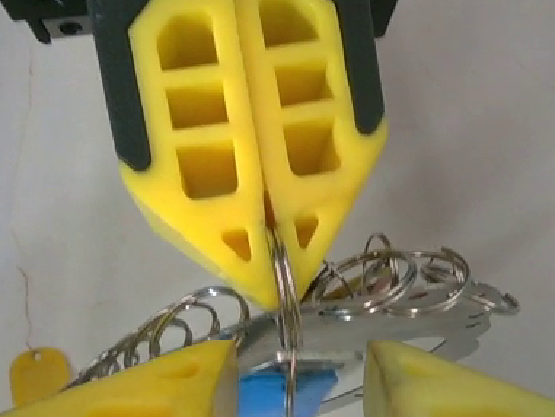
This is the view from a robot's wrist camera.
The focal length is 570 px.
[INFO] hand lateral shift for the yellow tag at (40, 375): left by 10.9 centimetres
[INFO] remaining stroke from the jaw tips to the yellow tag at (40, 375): 10.3 centimetres
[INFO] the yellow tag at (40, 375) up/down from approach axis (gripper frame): down by 11.3 centimetres
